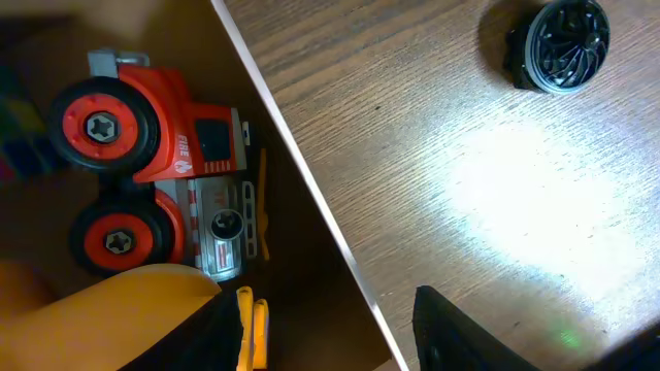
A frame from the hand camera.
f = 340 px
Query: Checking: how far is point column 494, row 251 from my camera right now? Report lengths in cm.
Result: 24 centimeters
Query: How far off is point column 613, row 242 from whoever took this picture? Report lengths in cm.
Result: 25 centimeters
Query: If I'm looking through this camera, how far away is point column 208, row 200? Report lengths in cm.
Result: 14 centimeters
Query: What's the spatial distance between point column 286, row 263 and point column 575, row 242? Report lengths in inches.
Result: 8 inches
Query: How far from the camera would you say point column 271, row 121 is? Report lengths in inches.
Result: 7 inches
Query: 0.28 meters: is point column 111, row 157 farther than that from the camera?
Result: no
